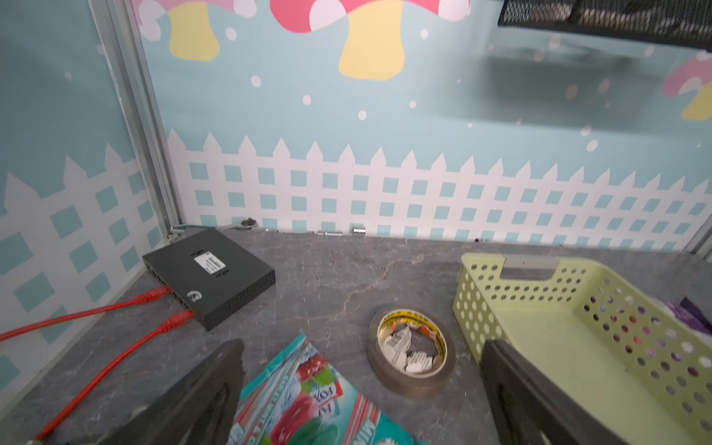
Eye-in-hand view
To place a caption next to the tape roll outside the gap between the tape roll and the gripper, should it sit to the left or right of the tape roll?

right

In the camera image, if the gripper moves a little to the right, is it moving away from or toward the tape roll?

toward

